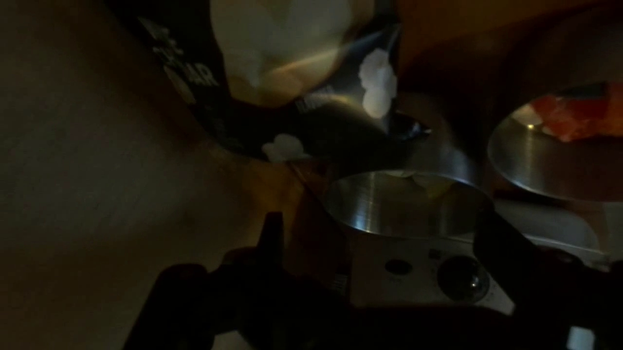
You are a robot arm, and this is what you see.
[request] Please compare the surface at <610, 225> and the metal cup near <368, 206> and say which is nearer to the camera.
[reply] surface at <610, 225>
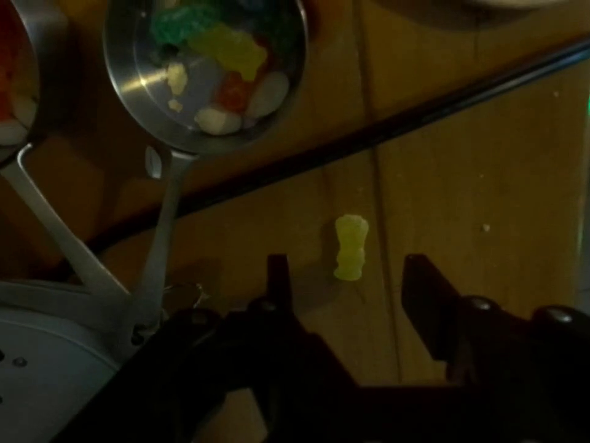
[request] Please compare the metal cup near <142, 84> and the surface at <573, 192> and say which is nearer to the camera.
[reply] metal cup near <142, 84>
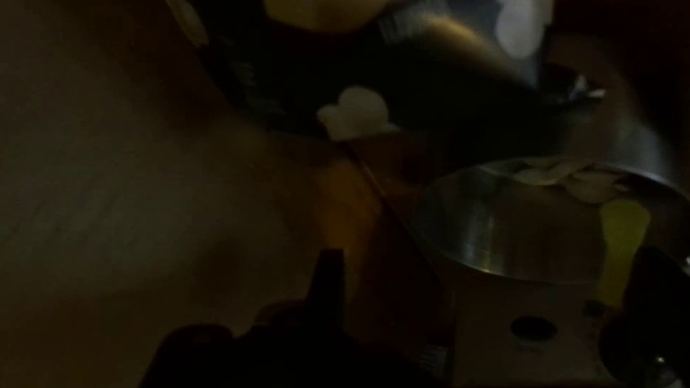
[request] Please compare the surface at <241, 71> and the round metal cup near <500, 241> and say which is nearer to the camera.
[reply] surface at <241, 71>
